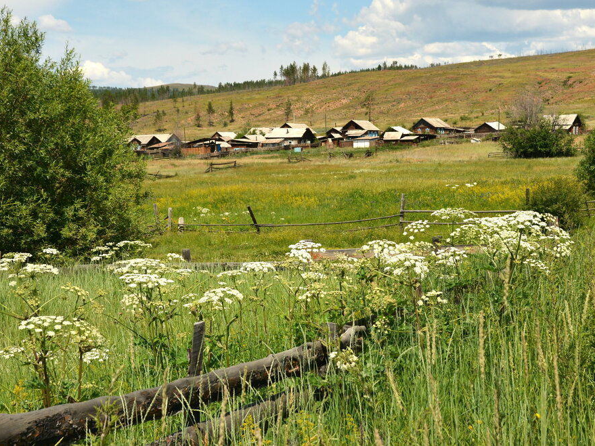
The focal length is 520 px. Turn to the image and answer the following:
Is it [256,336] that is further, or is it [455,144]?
[455,144]

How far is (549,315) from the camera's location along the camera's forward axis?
14.1 feet

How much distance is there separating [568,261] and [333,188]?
24535mm

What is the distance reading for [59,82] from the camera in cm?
1445

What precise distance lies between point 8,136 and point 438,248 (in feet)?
36.0

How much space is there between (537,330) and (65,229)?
1308 cm

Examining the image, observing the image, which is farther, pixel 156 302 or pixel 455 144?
pixel 455 144

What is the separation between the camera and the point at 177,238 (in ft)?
68.3

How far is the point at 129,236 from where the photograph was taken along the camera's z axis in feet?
50.6

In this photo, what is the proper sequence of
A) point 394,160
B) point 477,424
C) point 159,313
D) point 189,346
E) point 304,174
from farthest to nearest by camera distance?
point 394,160, point 304,174, point 159,313, point 189,346, point 477,424

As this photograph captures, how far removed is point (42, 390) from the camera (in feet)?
13.7

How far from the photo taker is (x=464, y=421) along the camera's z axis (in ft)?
11.1

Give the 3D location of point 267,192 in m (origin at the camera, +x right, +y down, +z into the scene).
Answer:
(-1.77, -1.78, 30.73)

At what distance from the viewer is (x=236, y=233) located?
2102 cm

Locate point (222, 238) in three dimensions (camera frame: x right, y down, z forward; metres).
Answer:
(-2.90, 0.60, 20.38)

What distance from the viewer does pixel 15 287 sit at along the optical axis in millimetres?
8540

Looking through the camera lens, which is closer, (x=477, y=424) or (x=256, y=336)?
(x=477, y=424)

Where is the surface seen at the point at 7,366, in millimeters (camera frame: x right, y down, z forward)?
(-2831, 1405, 5226)

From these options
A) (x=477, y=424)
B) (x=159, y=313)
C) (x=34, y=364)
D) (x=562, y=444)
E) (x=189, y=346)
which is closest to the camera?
(x=562, y=444)

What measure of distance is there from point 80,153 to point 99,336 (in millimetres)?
11095

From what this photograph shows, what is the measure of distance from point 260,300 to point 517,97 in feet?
247

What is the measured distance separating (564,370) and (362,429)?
1163 millimetres

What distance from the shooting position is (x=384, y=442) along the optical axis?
122 inches
